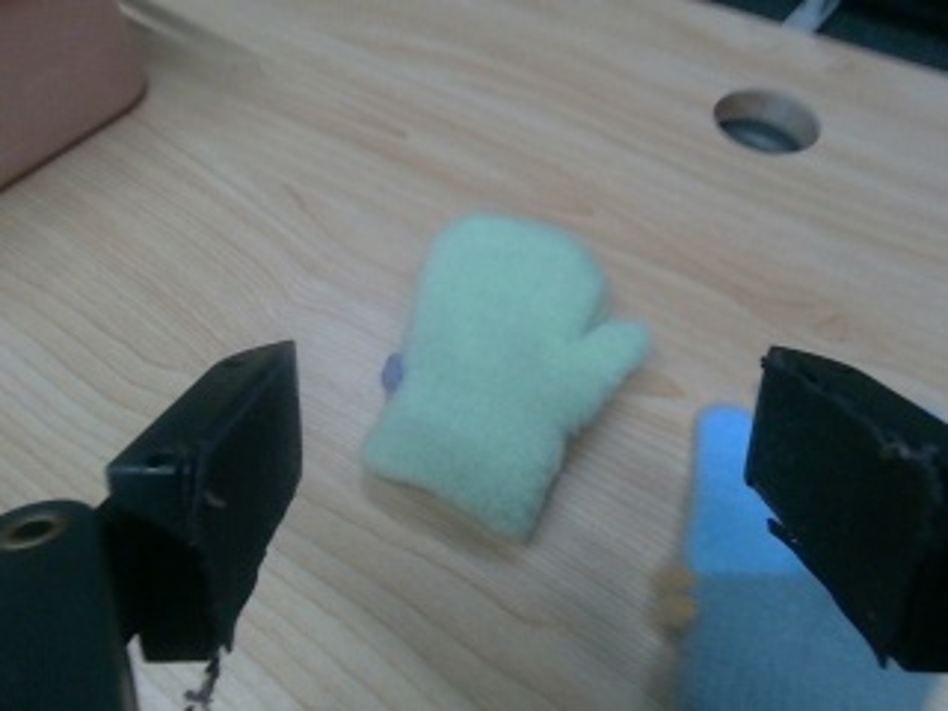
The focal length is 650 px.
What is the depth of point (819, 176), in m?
0.289
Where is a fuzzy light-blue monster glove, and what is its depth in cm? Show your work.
Position in the image: (519, 359)
Edges: (409, 323), (596, 413)
Size in the image = sqrt((596 - 409)^2 + (413 - 323)^2) = 208 px
True size: about 7.1 cm
Distance from the camera = focal length * true size / size in the image = 650 * 7.1 / 208 = 22.2 cm
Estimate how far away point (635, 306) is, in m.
0.250
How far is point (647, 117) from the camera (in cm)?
31.3
